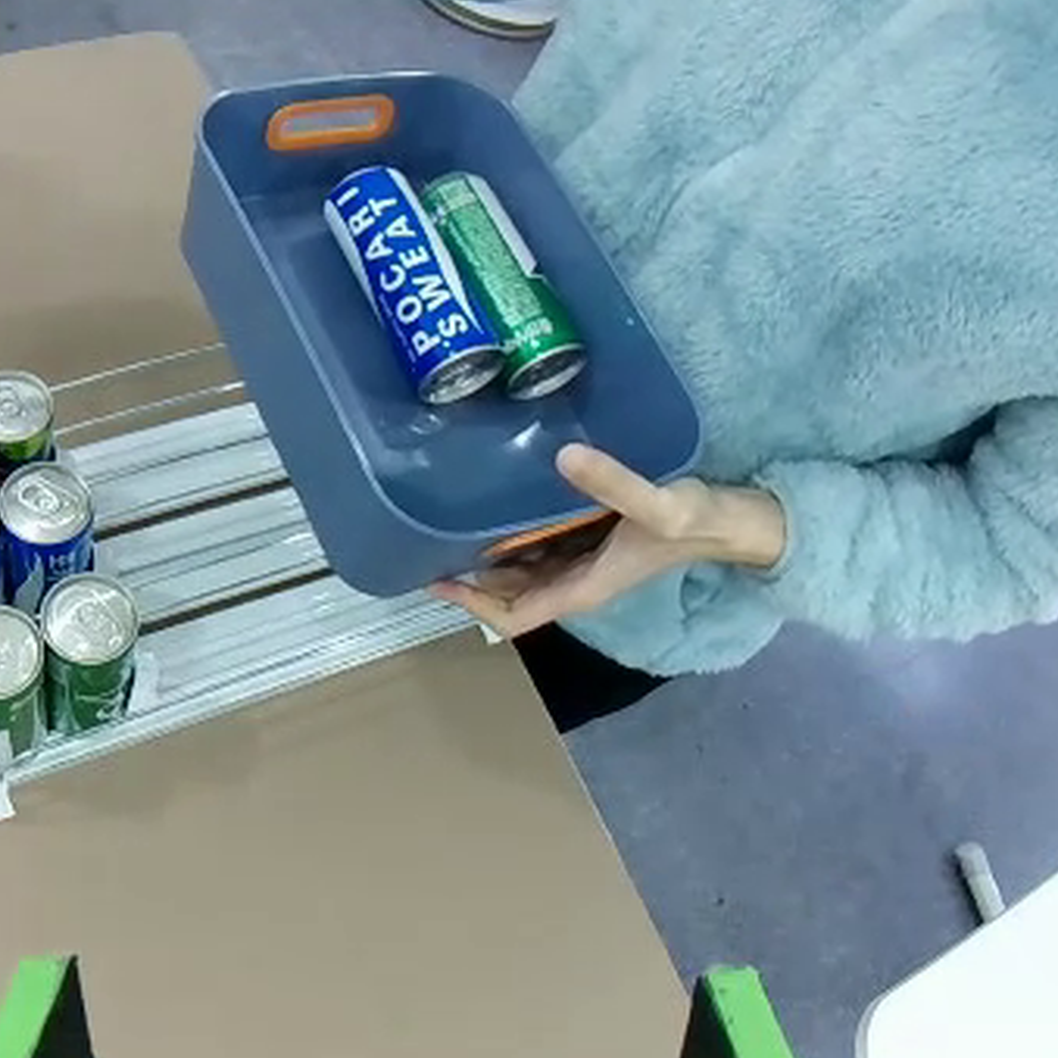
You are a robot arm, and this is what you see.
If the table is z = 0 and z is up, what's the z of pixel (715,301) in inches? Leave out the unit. 11.0
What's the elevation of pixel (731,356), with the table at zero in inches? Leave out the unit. 10.3
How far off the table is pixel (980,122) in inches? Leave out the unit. 17.7
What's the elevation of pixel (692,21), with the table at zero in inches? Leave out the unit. 14.5
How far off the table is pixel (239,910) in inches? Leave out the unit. 0.0
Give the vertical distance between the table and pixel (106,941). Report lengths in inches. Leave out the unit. 0.0
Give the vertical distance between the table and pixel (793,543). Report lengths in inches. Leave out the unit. 9.7
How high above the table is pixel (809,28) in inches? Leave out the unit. 16.3
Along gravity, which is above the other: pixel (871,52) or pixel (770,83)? pixel (871,52)
